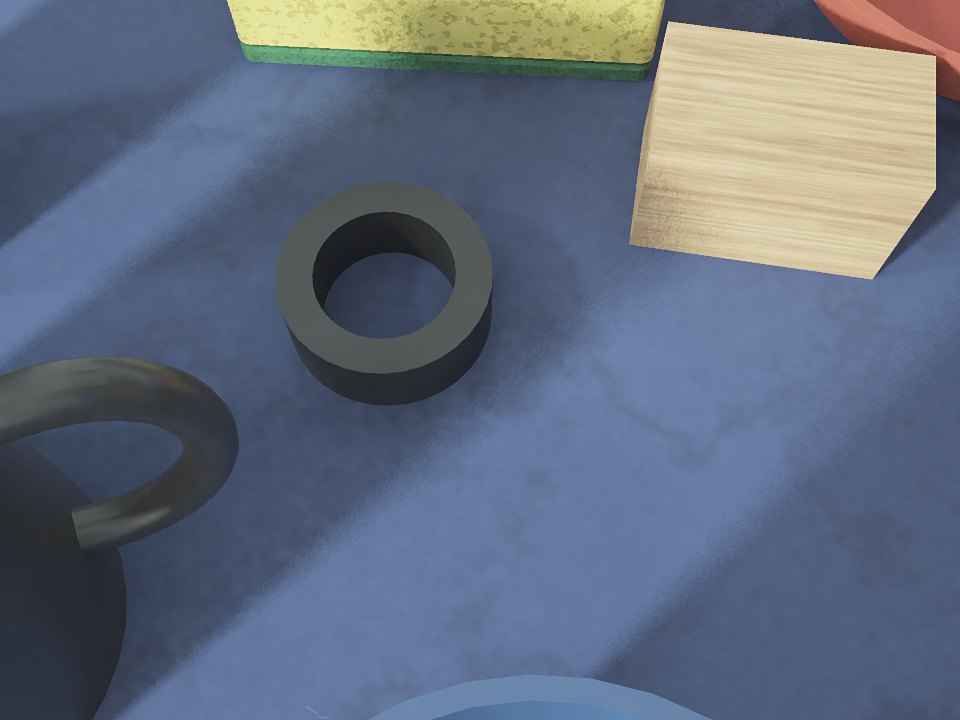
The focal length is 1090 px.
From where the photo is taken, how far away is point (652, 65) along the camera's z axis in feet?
0.946

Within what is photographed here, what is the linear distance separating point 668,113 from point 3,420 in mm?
147

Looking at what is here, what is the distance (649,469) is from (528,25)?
0.370 ft

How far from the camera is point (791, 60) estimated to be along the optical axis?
0.784 feet

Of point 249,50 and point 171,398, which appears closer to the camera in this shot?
point 171,398

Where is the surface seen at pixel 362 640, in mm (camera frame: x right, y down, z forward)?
(-25, 59, 229)

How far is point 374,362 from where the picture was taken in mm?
233

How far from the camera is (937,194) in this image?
272 millimetres

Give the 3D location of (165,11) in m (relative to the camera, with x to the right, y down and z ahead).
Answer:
(-0.086, -0.095, 0.296)

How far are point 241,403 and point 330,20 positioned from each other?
0.099m

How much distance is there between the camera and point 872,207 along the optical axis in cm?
23.5

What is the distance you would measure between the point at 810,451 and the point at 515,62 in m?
0.123

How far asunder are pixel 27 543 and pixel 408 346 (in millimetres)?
87

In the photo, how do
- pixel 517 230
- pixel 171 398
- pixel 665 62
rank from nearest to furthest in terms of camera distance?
pixel 171 398, pixel 665 62, pixel 517 230

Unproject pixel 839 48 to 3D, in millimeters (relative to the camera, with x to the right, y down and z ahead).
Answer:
(79, -69, 240)

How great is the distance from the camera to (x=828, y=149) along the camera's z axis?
23.0 cm

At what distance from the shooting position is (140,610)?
0.231 m

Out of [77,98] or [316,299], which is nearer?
[316,299]

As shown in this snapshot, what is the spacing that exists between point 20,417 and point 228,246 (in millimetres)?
116

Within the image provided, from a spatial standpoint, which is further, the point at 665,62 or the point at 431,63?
the point at 431,63

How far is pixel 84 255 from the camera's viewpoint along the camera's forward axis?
266 mm

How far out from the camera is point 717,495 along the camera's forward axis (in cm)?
24.1

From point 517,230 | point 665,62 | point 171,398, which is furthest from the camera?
point 517,230
